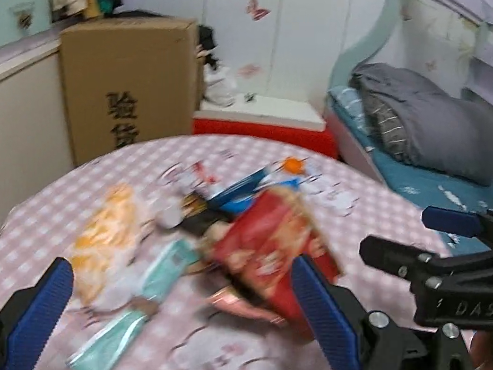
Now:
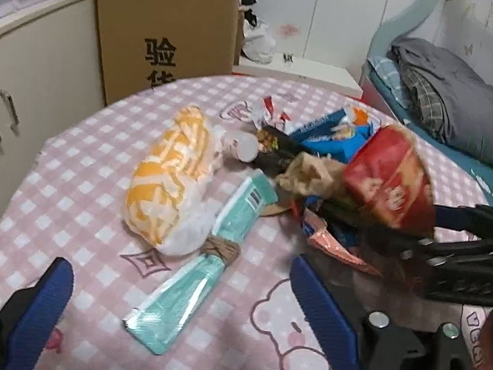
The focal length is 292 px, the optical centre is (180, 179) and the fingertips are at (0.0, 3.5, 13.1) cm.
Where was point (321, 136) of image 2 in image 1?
[244, 196]
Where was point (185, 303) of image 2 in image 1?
[114, 347]
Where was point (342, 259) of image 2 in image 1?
[241, 314]
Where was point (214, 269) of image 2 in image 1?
[136, 321]
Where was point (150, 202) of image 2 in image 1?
[83, 270]
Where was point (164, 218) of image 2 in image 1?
[93, 283]
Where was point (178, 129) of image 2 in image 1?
[107, 206]
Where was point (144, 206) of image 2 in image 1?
[79, 273]
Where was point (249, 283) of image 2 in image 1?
[169, 331]
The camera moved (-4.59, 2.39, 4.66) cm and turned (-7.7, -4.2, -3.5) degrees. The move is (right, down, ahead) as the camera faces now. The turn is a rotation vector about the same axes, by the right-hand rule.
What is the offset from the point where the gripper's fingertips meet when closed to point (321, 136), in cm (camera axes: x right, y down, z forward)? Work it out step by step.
Match in image 1: (244, 196)
Lens distortion: too large to triangulate
Estimated depth ≈ 26.3 cm
Right of the camera ≈ 14.0 cm
Down from the camera ≈ -4.3 cm
Offset = (right, down, depth) − fingertips = (14.0, -4.3, 26.3) − (0.0, 3.5, 13.1) = (14.0, -7.8, 13.2) cm
Between the fingers? no
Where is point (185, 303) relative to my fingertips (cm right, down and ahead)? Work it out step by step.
Match in image 1: (114, 347)
Lens distortion: too large to triangulate
Estimated depth ≈ 16.3 cm
Right of the camera ≈ 0.3 cm
Down from the camera ≈ 7.4 cm
Offset = (right, down, depth) − fingertips = (0.3, 7.4, 16.3) − (0.0, 3.5, 13.1) = (0.3, 3.9, 3.2) cm
Between the fingers? no
